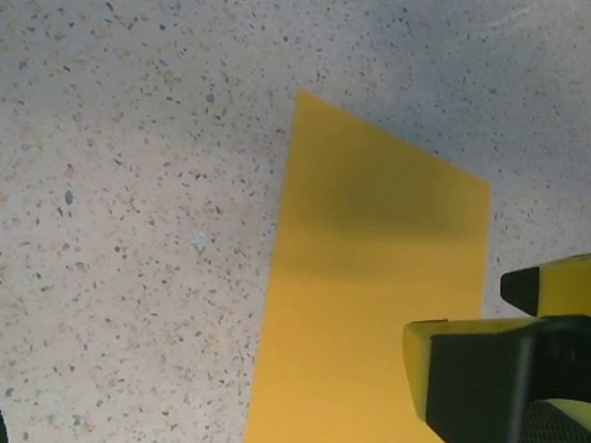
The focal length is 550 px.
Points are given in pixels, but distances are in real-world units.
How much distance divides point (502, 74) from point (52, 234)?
36.4cm

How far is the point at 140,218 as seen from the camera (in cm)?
23.5

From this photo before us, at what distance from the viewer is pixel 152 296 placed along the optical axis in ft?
0.774

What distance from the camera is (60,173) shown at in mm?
213

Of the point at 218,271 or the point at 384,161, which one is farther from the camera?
the point at 384,161

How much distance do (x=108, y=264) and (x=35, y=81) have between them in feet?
0.261

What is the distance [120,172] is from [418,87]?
219mm

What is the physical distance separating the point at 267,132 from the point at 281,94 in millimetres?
24

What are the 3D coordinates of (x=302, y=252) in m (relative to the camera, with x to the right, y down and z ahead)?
(0.003, 0.016, 0.293)

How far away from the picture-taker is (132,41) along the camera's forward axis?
238mm

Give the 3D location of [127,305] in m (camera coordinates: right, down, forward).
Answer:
(-0.072, 0.036, 0.228)

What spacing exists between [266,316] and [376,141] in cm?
13.1

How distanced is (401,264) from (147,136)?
0.593 feet

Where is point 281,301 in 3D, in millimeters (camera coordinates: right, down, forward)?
(-8, 41, 282)

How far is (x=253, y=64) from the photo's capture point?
28.0 centimetres

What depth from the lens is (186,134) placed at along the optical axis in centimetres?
25.2

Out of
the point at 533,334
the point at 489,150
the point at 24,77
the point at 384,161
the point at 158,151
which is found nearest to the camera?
the point at 533,334

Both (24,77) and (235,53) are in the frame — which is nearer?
(24,77)

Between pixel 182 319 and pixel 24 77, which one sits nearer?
pixel 24 77

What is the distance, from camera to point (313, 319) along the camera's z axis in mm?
295

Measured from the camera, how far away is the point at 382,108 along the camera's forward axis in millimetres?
343

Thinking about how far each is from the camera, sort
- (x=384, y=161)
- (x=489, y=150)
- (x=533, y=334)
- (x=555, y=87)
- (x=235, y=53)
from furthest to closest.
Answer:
1. (x=555, y=87)
2. (x=489, y=150)
3. (x=384, y=161)
4. (x=235, y=53)
5. (x=533, y=334)

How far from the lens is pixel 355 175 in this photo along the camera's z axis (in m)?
0.323
